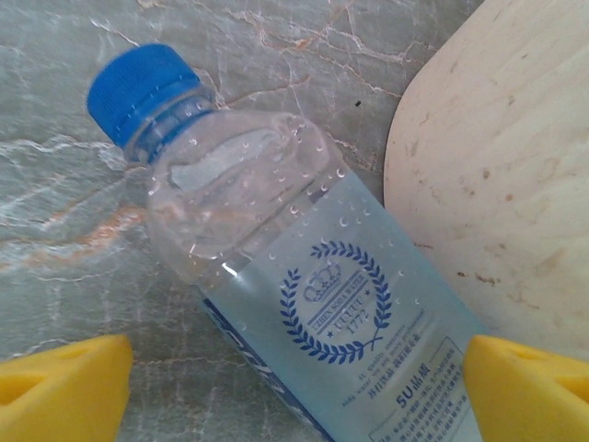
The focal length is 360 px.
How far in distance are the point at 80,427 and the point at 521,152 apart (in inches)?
4.76

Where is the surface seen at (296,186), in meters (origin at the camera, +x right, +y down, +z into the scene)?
(0.000, -0.008, 0.090)

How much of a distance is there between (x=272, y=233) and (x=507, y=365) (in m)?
0.059

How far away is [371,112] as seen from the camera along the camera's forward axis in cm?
17.4

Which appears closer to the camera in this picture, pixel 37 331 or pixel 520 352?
pixel 520 352

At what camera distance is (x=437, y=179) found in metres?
0.127

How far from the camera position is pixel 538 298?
0.314ft

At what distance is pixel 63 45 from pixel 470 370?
0.566ft

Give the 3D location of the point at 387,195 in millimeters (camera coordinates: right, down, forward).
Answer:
(40, -10, 159)

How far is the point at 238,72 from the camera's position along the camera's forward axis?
15.5 cm

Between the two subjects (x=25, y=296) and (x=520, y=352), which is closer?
(x=520, y=352)

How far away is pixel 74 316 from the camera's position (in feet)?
0.379

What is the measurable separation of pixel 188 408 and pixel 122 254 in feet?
0.187

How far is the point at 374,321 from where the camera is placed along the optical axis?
0.088 metres

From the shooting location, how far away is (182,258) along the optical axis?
0.086 metres

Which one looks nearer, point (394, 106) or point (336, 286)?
point (336, 286)

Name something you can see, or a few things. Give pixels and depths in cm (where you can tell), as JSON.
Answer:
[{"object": "clear blue-capped bottle", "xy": [305, 294]}, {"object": "desk", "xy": [55, 185], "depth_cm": 12.2}, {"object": "bin", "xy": [497, 185], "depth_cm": 10.2}]

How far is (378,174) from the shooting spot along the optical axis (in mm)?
167
